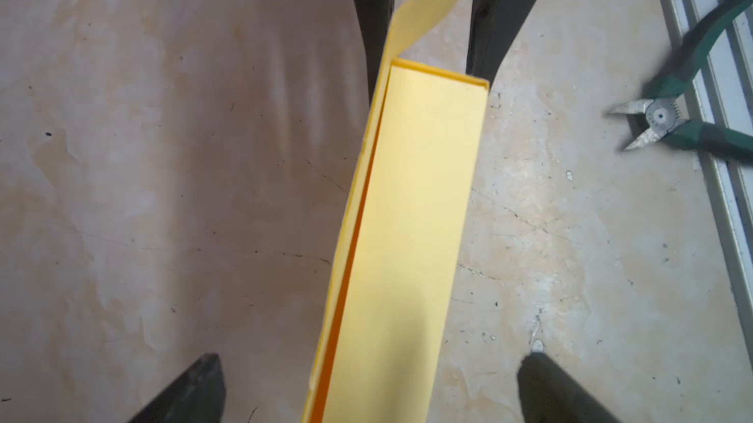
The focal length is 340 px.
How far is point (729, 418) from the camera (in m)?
0.247
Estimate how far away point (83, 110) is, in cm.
27.2
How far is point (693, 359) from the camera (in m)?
0.252
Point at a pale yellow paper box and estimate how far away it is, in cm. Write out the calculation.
Location: (371, 383)
Endpoints: (341, 224), (458, 249)
Apparent span = sqrt((458 - 341)^2 + (249 - 224)^2) = 120 px
Real span: about 4.4 cm
Depth = focal length * real span / apparent span = 340 * 4.4 / 120 = 12.5 cm
